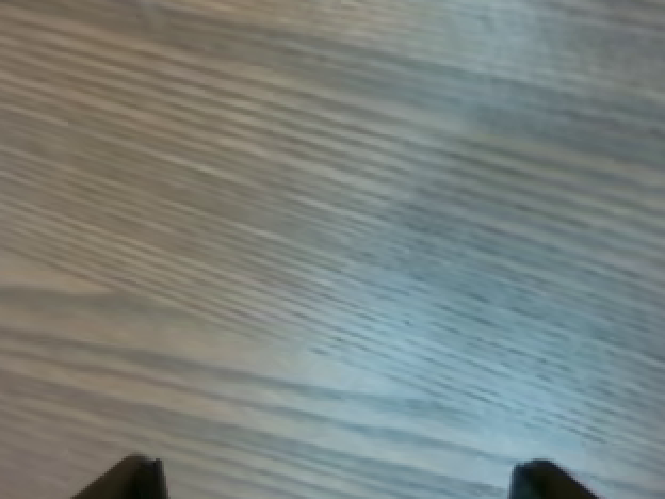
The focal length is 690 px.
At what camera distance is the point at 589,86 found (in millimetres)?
153

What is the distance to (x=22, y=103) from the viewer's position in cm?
20.8

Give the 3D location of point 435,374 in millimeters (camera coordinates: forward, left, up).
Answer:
(192, -29, -34)

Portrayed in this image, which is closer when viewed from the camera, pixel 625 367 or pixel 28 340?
pixel 625 367

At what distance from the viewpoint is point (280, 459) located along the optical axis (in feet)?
0.73

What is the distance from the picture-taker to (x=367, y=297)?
0.19 metres

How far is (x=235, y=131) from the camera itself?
18.7 centimetres

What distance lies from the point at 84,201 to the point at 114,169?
0.055ft

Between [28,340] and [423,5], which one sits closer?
[423,5]

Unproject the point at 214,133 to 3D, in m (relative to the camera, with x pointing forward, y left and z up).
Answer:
(0.189, 0.032, 0.032)

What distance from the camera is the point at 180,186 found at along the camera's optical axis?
19.9 cm

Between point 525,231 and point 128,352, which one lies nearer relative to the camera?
point 525,231

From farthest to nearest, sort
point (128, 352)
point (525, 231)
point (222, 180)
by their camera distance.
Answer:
point (128, 352) > point (222, 180) > point (525, 231)

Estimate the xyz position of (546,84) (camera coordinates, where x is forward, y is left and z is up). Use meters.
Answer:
(0.156, -0.048, 0.037)

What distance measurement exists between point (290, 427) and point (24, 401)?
0.356 feet

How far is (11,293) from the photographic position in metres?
0.24

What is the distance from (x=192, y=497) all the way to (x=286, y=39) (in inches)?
6.29

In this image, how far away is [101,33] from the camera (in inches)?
7.51

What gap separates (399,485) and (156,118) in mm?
129

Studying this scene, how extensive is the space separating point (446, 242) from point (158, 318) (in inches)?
3.81

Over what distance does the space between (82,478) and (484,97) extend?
20.2cm

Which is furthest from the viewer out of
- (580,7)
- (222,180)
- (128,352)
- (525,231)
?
(128,352)

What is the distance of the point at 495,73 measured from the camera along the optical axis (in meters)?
0.16
